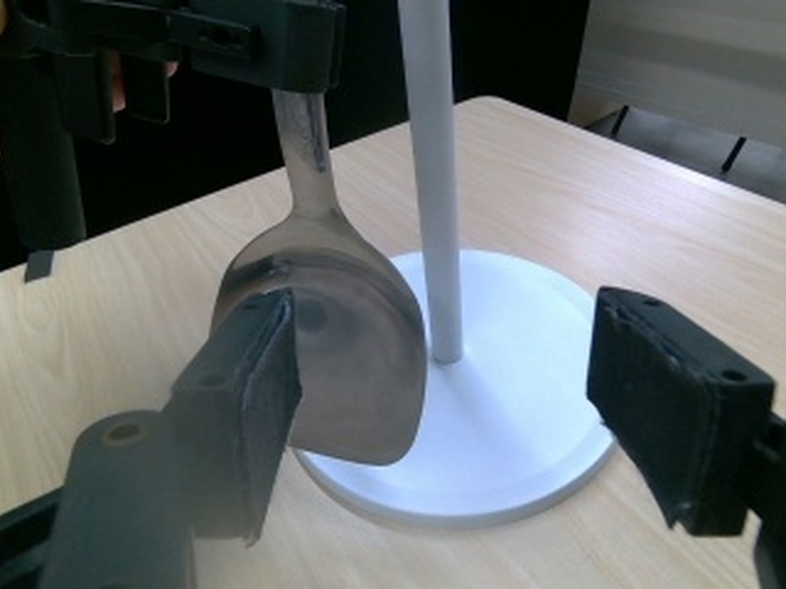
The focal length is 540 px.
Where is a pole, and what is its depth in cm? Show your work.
Position in the image: (431, 185)
Endpoints: (415, 182), (456, 179)
Span in the image = √((456 - 415)² + (182 - 179)²) = 41 px
Actual span ≈ 1.9 cm
Distance = focal length × actual span / span in the image = 540 × 1.9 / 41 = 25.0 cm
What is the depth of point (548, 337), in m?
0.326
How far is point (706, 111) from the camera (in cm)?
141.8
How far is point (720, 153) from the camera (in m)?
1.639
